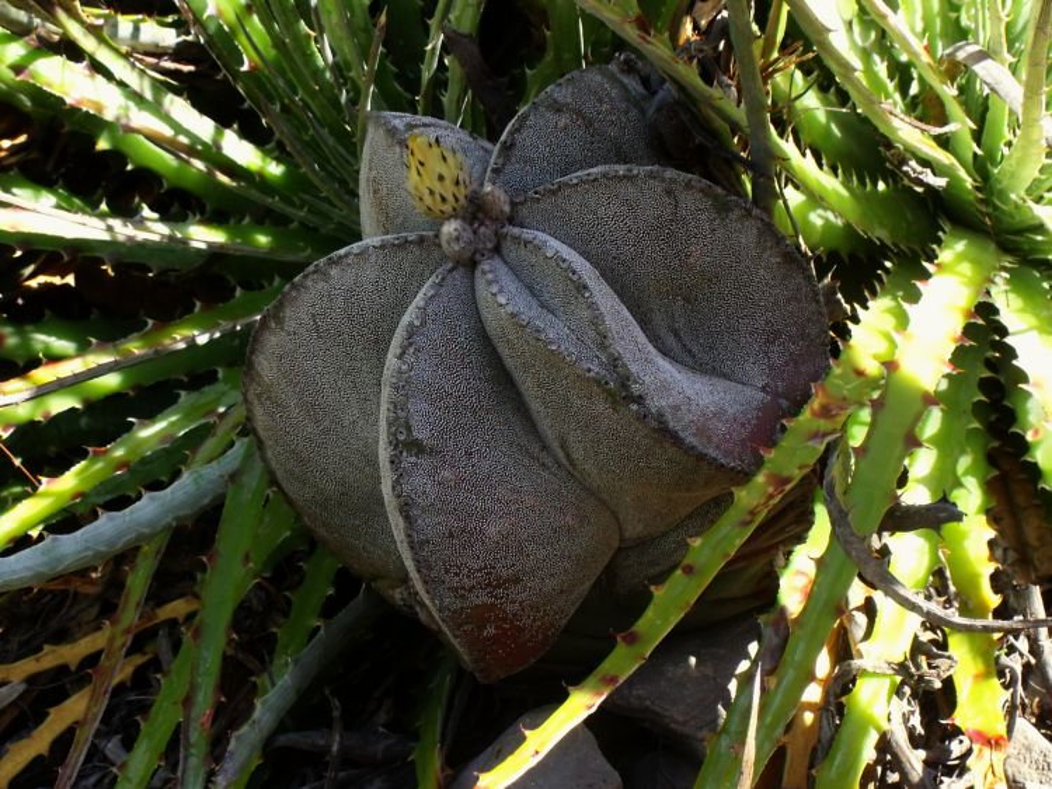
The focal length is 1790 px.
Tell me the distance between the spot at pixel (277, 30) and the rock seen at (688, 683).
29.5 centimetres
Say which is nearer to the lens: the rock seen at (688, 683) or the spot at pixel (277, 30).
The rock seen at (688, 683)
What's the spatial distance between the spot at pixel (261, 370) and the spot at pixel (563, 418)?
10.5 centimetres
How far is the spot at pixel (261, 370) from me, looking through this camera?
57.1 centimetres
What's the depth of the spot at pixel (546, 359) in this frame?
52.0 centimetres
